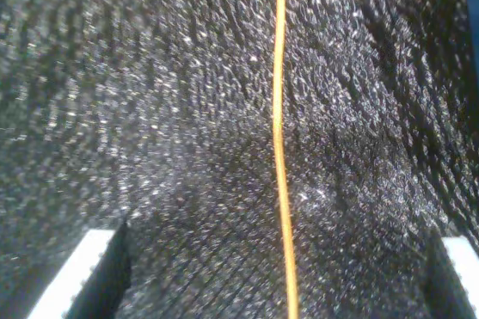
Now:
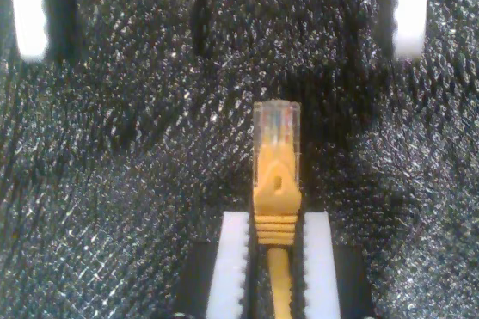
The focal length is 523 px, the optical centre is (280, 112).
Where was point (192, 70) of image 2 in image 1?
out of view
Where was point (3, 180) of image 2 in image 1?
out of view
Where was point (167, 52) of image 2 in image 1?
out of view
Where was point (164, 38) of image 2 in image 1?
out of view
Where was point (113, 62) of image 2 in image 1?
out of view
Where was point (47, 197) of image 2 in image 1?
out of view
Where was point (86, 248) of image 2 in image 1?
out of view
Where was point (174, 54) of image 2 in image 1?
out of view
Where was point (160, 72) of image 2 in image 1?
out of view
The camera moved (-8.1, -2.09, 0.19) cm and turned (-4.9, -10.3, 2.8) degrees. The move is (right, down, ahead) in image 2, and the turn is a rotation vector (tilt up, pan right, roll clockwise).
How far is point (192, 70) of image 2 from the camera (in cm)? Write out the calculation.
In image 1: out of view, so can't triangulate
Estimated depth ≈ 38.3 cm
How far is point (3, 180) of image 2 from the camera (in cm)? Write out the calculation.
In image 1: out of view, so can't triangulate
Estimated depth ≈ 39.7 cm
